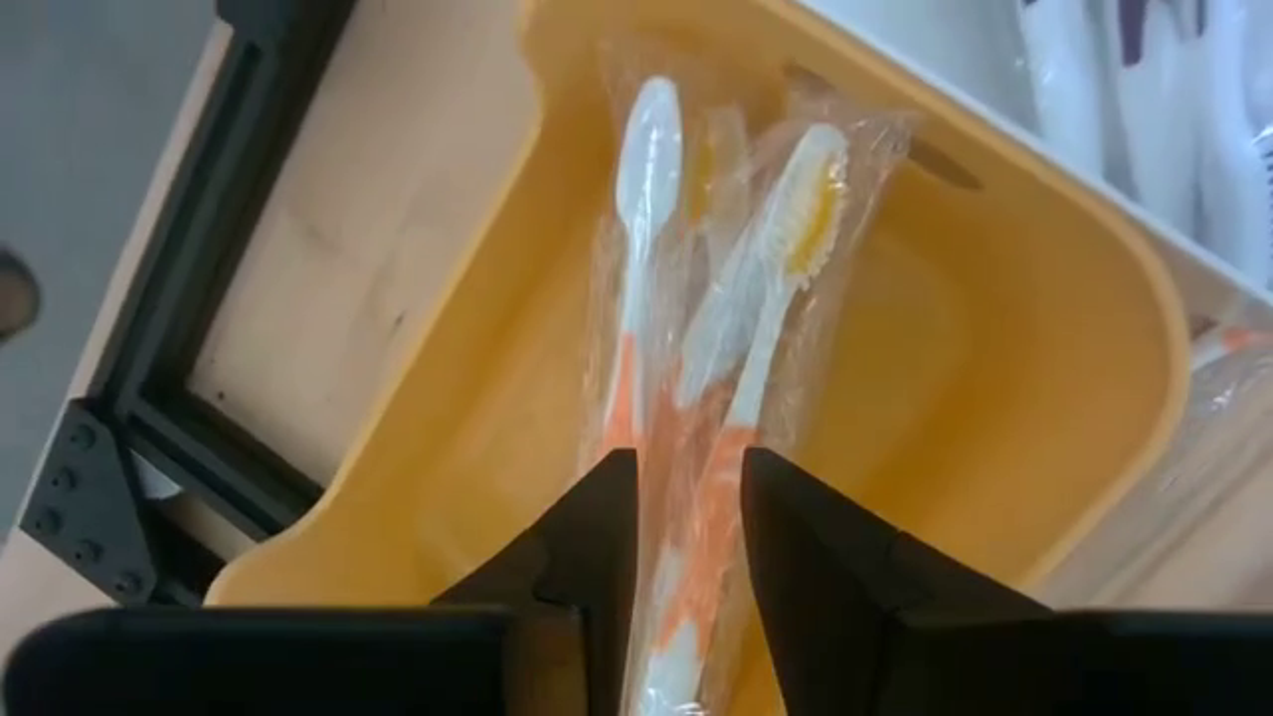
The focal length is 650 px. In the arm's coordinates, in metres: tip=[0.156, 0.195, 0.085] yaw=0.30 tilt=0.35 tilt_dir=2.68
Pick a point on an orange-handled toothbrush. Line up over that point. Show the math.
Orange-handled toothbrush: at (766, 339)
Spot straight below the gripper: (725, 437)
Gap right in the picture ≈ 0.009 m
Gap up in the picture ≈ 0.021 m
Picture right, in the arm's axes = (cos(yaw), sin(yaw)) = (cos(0.30), sin(0.30)) = (0.955, 0.296)
Picture up, in the arm's axes = (-sin(yaw), cos(yaw)) = (-0.296, 0.955)
Move = gap right × picture right + gap up × picture up = 0.009 × (0.955, 0.296) + 0.021 × (-0.296, 0.955) = (0.002, 0.023) m
Target = tip + move = (0.156, 0.195) + (0.002, 0.023) = (0.158, 0.218) m
Distance to move = √(0.002² + 0.023²) = 0.023 m
Lined up before the move (within 0.02 m)? 0.023 ≥ 0.02, so no
